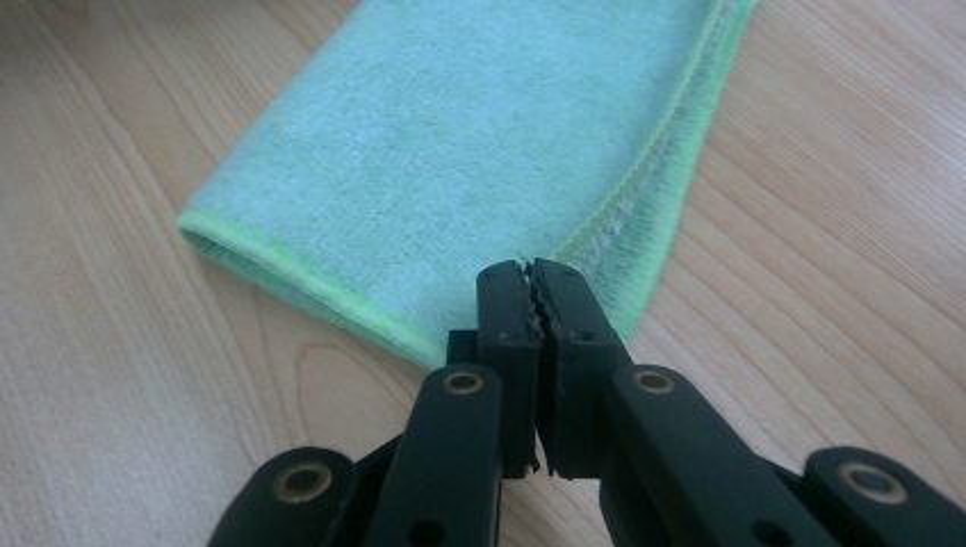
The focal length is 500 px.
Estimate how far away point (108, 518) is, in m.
0.116
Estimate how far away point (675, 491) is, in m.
0.052
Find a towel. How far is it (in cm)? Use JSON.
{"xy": [477, 137], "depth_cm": 15.0}
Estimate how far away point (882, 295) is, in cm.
13.3
